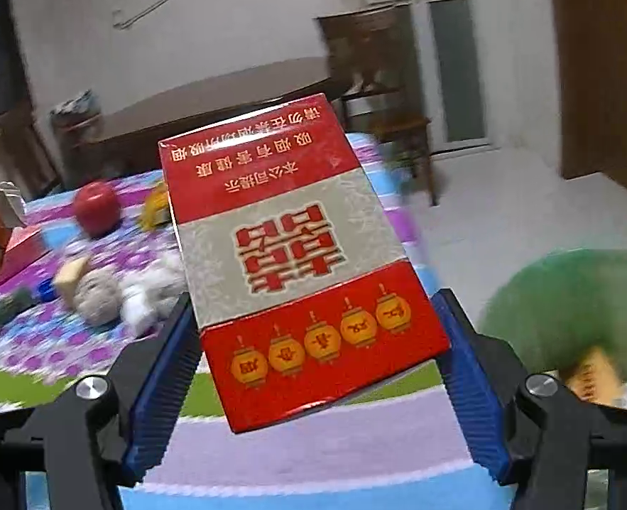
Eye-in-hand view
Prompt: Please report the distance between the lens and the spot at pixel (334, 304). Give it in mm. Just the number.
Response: 114

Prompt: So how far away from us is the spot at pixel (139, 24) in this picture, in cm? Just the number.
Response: 203.3

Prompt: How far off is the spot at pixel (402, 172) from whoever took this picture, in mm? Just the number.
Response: 2296

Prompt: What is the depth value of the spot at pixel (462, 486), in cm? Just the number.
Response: 19.7

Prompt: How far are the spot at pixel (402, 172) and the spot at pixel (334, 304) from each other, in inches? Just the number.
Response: 89.8

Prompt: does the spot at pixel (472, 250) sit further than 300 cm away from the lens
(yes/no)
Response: No

